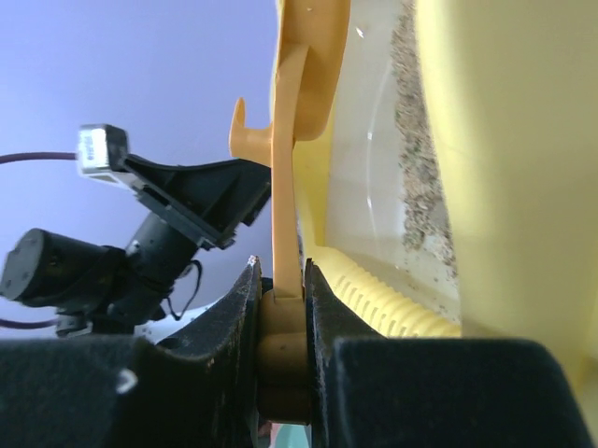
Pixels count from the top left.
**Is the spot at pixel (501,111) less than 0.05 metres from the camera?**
no

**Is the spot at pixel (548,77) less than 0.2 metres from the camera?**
yes

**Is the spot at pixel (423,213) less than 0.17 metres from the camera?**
no

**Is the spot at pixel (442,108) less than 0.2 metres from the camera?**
yes

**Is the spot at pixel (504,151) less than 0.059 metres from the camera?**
no

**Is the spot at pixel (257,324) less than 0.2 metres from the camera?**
yes

